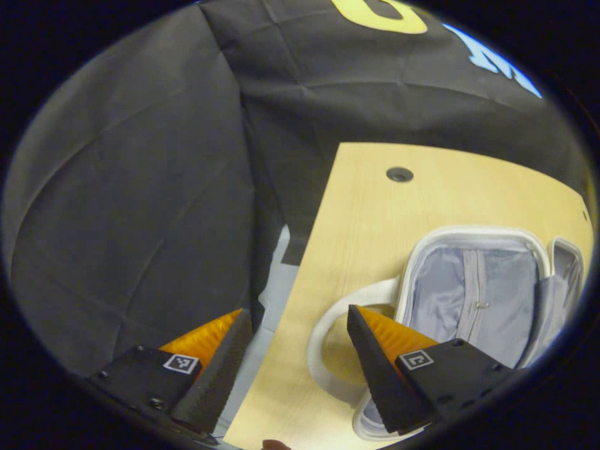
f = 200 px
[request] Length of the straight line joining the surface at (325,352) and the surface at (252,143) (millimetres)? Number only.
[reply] 886
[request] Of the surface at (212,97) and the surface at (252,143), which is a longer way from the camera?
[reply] surface at (252,143)
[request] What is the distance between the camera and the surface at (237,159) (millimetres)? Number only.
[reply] 689
